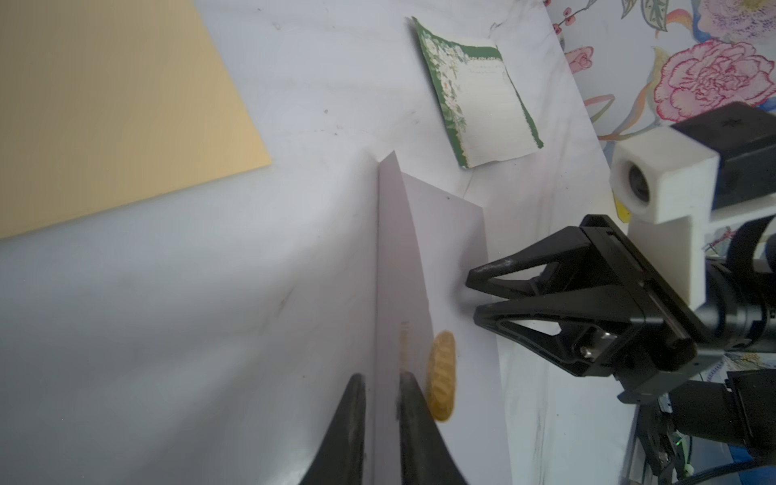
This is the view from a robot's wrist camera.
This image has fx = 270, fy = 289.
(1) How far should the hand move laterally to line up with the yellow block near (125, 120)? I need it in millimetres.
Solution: left by 99 millimetres
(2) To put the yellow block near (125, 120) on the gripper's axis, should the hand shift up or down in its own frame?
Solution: up
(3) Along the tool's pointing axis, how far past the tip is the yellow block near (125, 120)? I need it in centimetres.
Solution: approx. 4.9 centimetres
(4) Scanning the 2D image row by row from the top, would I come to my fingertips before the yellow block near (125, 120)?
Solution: no
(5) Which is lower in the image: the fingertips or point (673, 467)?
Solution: point (673, 467)
